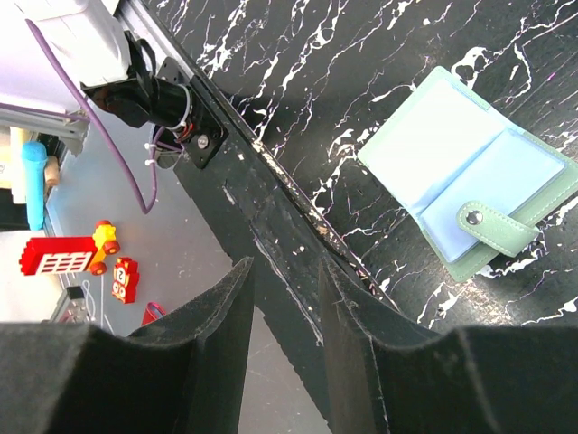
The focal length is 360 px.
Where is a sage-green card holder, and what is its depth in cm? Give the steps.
Position in the image: (476, 181)
Edge pixels: (419, 225), (512, 123)
Span in pixels = sqrt((512 - 419)**2 + (225 - 123)**2) = 138 px
Real span ~ 10.3 cm
Distance from the camera = focal length * real span / span in pixels = 360 * 10.3 / 138 = 26.9 cm
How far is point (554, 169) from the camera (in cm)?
21.7
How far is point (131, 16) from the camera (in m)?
0.632
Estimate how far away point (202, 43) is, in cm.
50.3
